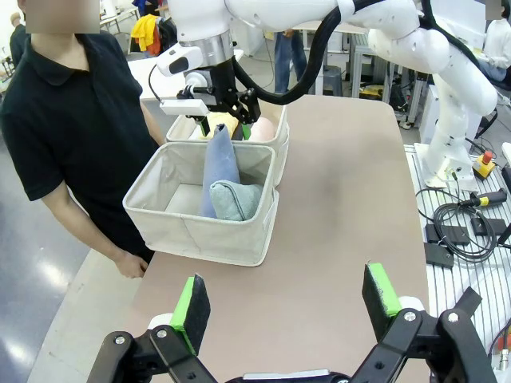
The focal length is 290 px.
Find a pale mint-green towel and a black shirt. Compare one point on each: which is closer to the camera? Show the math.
Pale mint-green towel: pixel (235, 201), depth ~ 48.7 cm
Black shirt: pixel (75, 129), depth ~ 53.9 cm
Comparison: 48.7 < 53.9
Answer: pale mint-green towel
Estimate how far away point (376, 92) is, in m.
2.376
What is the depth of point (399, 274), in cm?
52.6
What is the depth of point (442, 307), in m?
0.588
